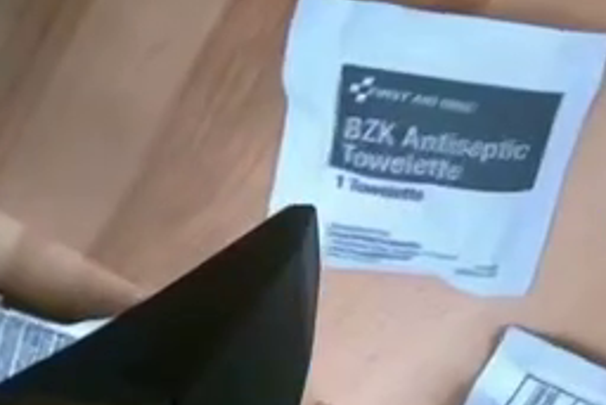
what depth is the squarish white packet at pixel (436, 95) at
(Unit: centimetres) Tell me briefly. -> 12.8 cm or so.
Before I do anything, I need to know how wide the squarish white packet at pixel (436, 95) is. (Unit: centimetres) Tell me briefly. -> Roughly 4.9 cm.
